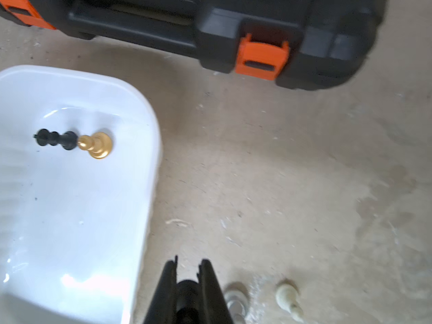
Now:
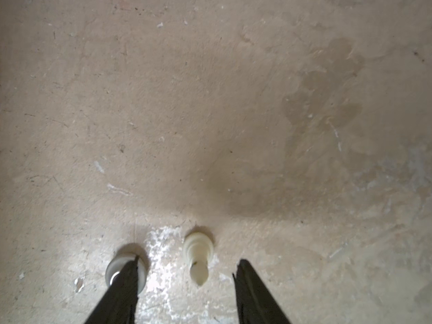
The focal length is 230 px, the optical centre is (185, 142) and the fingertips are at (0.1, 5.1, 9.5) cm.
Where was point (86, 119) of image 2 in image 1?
[219, 190]
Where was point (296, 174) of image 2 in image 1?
[362, 255]
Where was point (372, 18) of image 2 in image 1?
[424, 156]
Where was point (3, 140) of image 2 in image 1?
[163, 195]
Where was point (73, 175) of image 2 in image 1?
[204, 226]
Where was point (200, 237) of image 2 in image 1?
[289, 287]
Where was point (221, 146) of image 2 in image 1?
[309, 225]
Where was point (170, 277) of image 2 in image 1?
[262, 313]
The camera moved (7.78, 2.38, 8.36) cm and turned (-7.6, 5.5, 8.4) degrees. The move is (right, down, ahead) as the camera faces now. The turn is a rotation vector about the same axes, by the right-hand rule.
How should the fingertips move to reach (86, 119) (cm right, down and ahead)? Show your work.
In image 1: (219, 190)
Lens distortion: small
With the camera's turn undone = (219, 190) rotated by (7.6, -5.5, -8.4) degrees = (201, 155)
Parallax in x = 201 - 86 = 115 px
Pixels from centre = 201 - 185 = 16 px
Depth = (focal length * move right - pixels from centre * move ahead) / parallax = (230 * 7.78 - 16 * 8.36) / 115 = (1789.4 - 133.76) / 115 = 1655.64 / 115 = 14.4 cm
Right of the camera = (x - centre x) * depth / focal length = (86 - 185) * 14.4 / 230 = -6.2 cm
Down from the camera = (y - centre y) * depth / focal length = (119 - 142) * 14.4 / 230 = -1.4 cm
Offset = (right, down, depth) - fingertips = (-6.2, -1.4, 14.4) - (0.1, 5.1, 9.5) = (-6.3, -6.5, 4.9) cm
Would the fingertips close on that exact spot? no
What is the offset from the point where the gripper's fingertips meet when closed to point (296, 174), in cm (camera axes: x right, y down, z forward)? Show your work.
In image 1: (362, 255)
Lens distortion: small
With the camera's turn undone = (362, 255) rotated by (7.6, -5.5, -8.4) degrees = (333, 191)
Parallax in x = 333 - 296 = 37 px
Pixels from centre = 333 - 185 = 148 px
Depth = (focal length * move right - pixels from centre * move ahead) / parallax = (230 * 7.78 - 148 * 8.36) / 37 = (1789.4 - 1237.28) / 37 = 552.12 / 37 = 14.9 cm
Right of the camera: about 7.2 cm
Down from the camera: about 1.9 cm
Offset = (right, down, depth) - fingertips = (7.2, 1.9, 14.9) - (0.1, 5.1, 9.5) = (7.1, -3.2, 5.4) cm
Would the fingertips close on that exact spot? no
